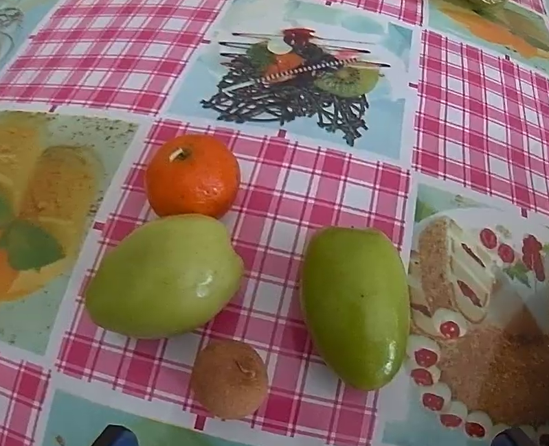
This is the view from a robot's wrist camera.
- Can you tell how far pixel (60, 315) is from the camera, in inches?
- The depth is 5.9 inches.
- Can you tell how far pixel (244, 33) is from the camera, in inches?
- The depth is 9.1 inches.
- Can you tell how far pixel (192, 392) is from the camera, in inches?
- The depth is 5.5 inches.
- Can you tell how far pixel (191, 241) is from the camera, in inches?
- The depth is 5.1 inches.
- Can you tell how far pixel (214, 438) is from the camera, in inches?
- The depth is 5.2 inches.
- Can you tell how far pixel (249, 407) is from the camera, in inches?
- The depth is 4.8 inches.
